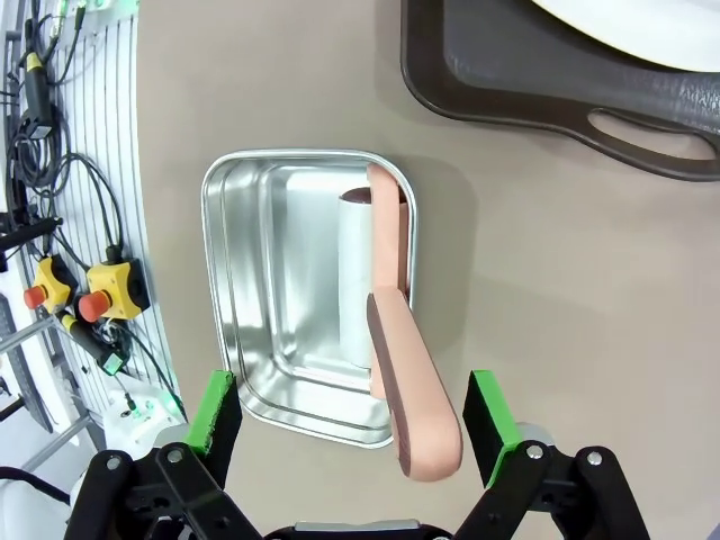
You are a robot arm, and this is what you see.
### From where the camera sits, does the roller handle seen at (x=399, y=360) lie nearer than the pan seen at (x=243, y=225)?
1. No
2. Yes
2

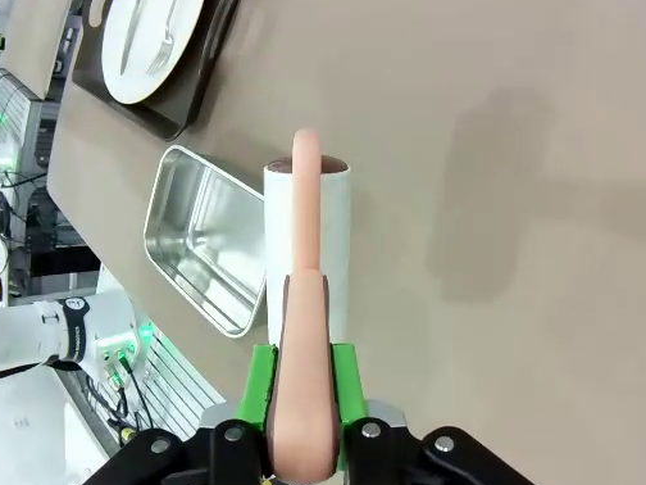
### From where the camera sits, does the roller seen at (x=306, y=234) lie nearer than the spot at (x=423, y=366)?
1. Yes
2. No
1

